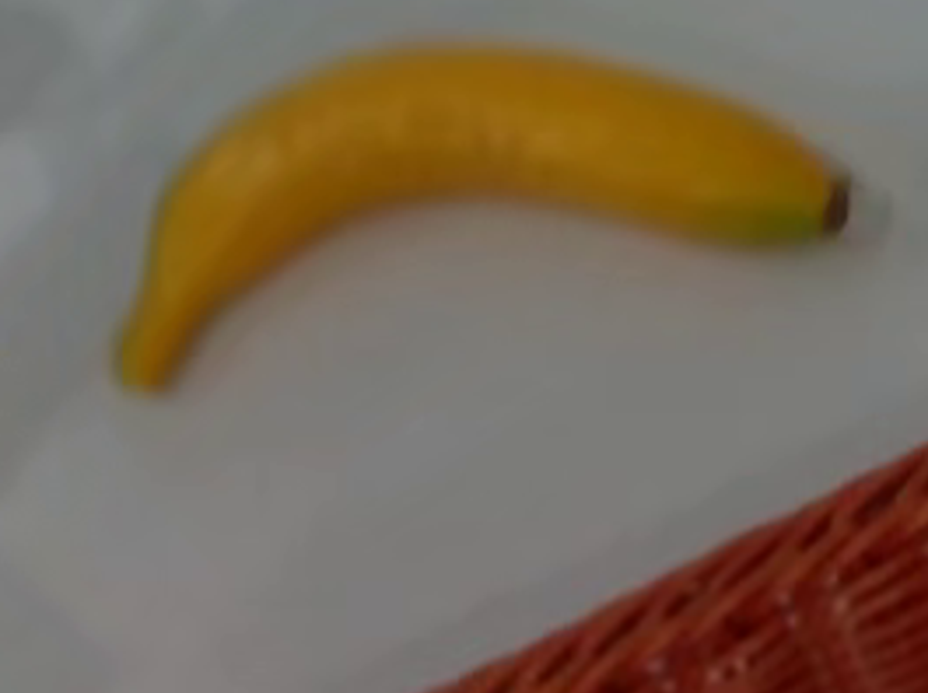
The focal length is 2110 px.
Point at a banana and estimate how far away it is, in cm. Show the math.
Position in the image: (471, 162)
Edges: (148, 245), (761, 112)
Apparent span = sqrt((761 - 148)^2 + (245 - 112)^2) = 627 px
Physical span ≈ 15.4 cm
Distance from the camera = focal length * physical span / apparent span = 2110 * 15.4 / 627 = 51.8 cm
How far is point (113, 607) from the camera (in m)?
0.49
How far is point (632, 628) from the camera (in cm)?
35.7
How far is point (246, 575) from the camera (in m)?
0.48
